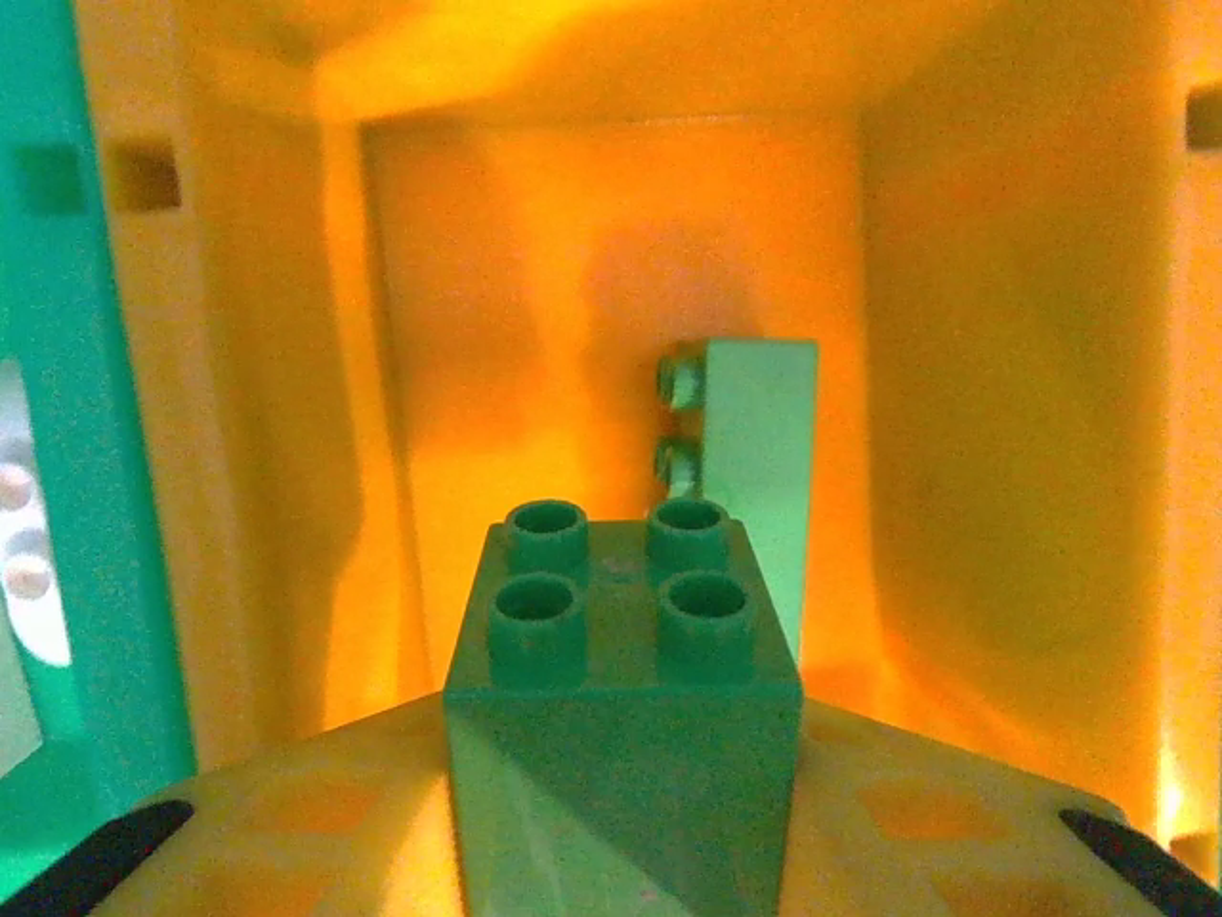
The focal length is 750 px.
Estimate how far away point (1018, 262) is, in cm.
10.3
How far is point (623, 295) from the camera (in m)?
0.150
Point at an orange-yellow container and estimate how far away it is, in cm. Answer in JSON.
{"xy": [417, 234], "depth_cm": 14.5}
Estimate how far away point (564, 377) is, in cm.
15.1
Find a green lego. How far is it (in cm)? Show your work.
Pixel: (621, 696)
Endpoints: (445, 709), (801, 706)
Apparent size = sqrt((801 - 445)^2 + (709 - 706)^2) = 356 px
Actual size ≈ 3.2 cm
Distance = focal length * actual size / apparent size = 750 * 3.2 / 356 = 6.7 cm
